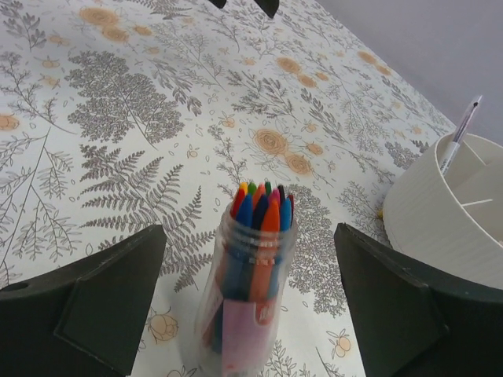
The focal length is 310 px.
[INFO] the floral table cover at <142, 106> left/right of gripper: left
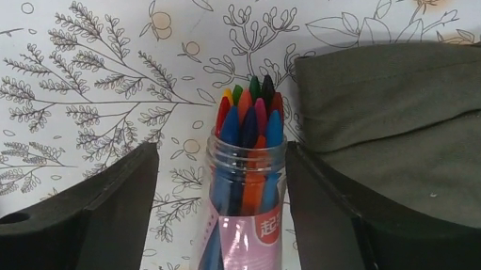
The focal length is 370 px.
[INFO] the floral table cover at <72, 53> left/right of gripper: left
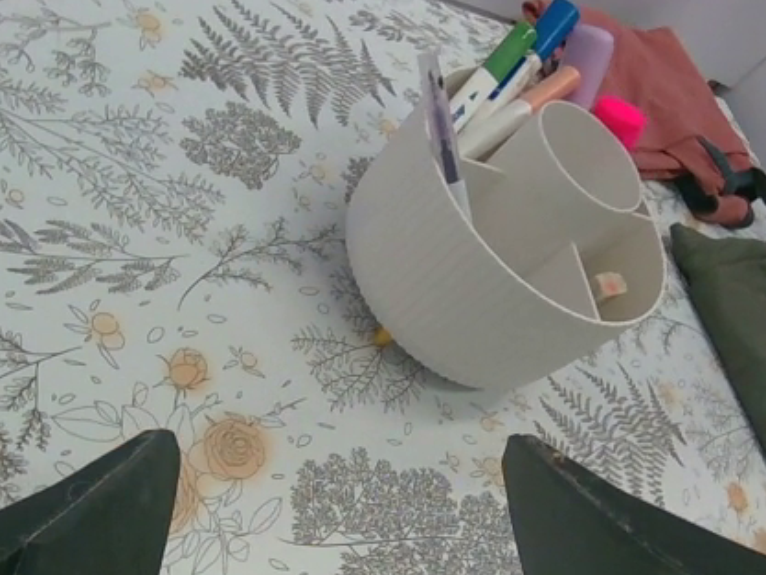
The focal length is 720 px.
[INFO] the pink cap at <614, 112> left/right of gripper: right
